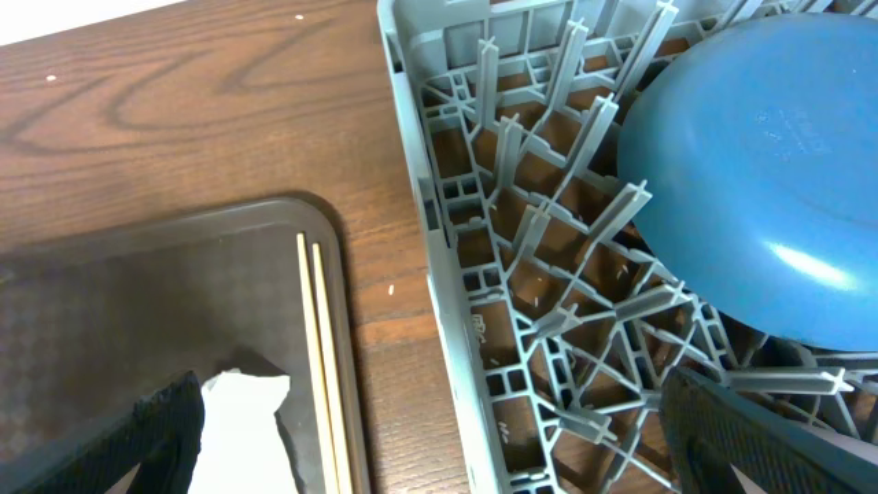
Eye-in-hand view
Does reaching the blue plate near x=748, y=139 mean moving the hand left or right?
Right.

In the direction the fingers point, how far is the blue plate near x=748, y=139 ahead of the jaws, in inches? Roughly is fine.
About 6 inches.

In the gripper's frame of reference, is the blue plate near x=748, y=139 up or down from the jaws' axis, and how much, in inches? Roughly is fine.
1 inch up.

